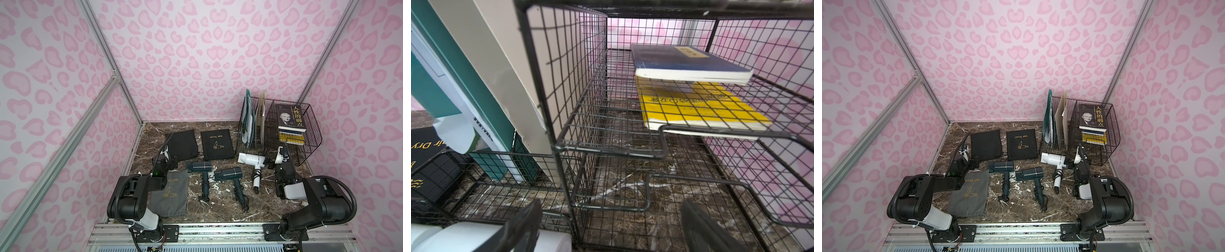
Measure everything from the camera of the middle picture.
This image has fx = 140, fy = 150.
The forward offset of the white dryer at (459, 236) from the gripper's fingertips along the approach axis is 5mm.
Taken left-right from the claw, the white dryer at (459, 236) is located 131mm to the left.
